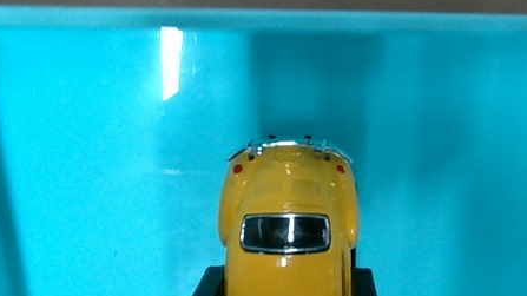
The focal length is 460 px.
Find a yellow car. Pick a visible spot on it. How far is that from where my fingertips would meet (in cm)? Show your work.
Where the fingertips would meet: pixel (288, 293), depth ≈ 16.4 cm
Yellow car: pixel (288, 206), depth ≈ 13.2 cm
Forward = object depth - fingertip depth = 13.2 - 16.4 = -3.2 cm
Right of the fingertips ≈ 0.2 cm
Down from the fingertips ≈ -3.7 cm
Distance = sqrt(forward^2 + right^2 + down^2) = sqrt((-3.2)^2 + 0.2^2 + (-3.7)^2) = 4.9 cm
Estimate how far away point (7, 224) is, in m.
0.200
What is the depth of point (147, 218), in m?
0.210
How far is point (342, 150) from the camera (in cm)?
21.5
